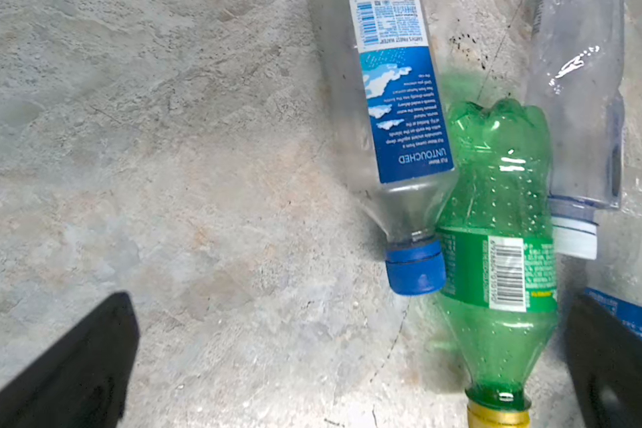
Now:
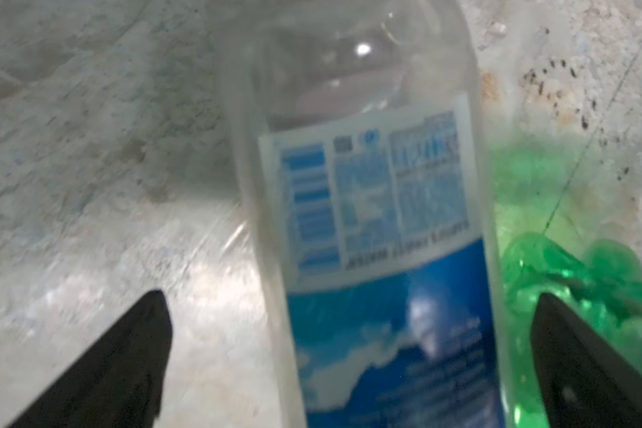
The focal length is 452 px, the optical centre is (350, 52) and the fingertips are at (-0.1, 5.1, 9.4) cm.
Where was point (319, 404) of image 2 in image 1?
[372, 95]
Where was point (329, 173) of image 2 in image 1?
[373, 11]
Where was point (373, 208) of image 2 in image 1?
[388, 24]
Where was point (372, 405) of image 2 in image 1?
[391, 95]
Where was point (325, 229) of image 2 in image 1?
[372, 29]
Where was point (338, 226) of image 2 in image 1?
[377, 29]
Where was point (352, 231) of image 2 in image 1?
[382, 31]
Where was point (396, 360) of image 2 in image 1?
[399, 79]
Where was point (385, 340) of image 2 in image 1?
[395, 71]
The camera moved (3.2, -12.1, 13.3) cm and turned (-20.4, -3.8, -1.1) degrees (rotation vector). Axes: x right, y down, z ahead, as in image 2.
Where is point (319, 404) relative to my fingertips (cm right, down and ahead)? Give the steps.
Same point in image 1: (372, 95)
Lens distortion: small
With the camera's turn undone = (372, 95) rotated by (20.4, 3.8, 1.1) degrees = (404, -68)
Disparity in y = -68 - 404 = -472 px
Pixels from centre = -68 - 52 = -120 px
Depth = (focal length * move down - pixels from centre * move ahead) / disparity = (452 * (-12.1) - (-120) * 13.3) / (-472) = (-5469.2 - (-1596)) / (-472) = -3873.2 / (-472) = 8.2 cm
Right of the camera ~ -0.6 cm
Down from the camera ~ 6.0 cm
From the fingertips = (right, down, depth) - fingertips = (-0.6, 6.0, 8.2) - (-0.1, 5.1, 9.4) = (-0.5, 0.9, -1.2) cm
Is that point where the fingertips would close? yes
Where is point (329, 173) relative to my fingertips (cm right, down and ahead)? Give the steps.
Same point in image 1: (373, 11)
Lens distortion: small
With the camera's turn undone = (373, 11) rotated by (20.4, 3.8, 1.1) degrees = (410, -164)
Disparity in y = -164 - 173 = -337 px
Pixels from centre = -164 - 52 = -216 px
Depth = (focal length * move down - pixels from centre * move ahead) / disparity = (452 * (-12.1) - (-216) * 13.3) / (-337) = (-5469.2 - (-2872.8)) / (-337) = -2596.4 / (-337) = 7.7 cm
Right of the camera ~ -0.4 cm
Down from the camera ~ 1.9 cm
From the fingertips = (right, down, depth) - fingertips = (-0.4, 1.9, 7.7) - (-0.1, 5.1, 9.4) = (-0.3, -3.2, -1.7) cm
Is that point where the fingertips would close? no
